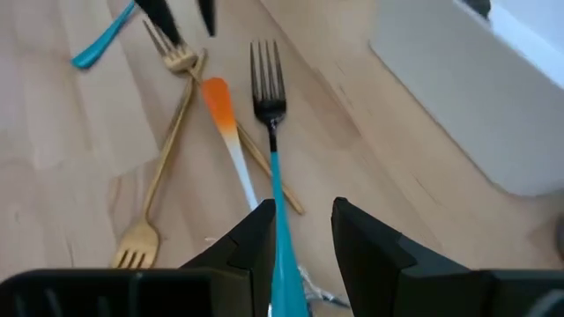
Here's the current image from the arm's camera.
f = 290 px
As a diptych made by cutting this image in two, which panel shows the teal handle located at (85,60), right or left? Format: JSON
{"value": "left"}
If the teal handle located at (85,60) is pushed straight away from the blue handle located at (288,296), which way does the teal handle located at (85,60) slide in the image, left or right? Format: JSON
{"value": "left"}
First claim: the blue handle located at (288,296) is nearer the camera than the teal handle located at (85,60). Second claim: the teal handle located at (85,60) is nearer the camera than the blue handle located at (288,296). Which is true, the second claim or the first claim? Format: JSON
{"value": "the first claim"}
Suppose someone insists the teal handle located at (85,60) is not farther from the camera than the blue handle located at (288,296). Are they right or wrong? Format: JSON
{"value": "wrong"}
